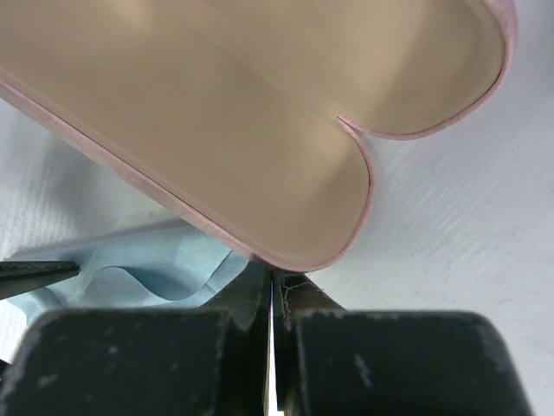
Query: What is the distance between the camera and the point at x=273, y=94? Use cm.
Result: 11.7 cm
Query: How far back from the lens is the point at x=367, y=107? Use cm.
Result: 11.6 cm
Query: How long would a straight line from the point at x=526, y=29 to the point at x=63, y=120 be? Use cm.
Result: 14.1 cm
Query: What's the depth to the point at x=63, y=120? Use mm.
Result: 86 mm
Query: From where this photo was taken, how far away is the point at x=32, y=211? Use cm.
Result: 16.4 cm
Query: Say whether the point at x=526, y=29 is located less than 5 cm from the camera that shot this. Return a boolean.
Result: false
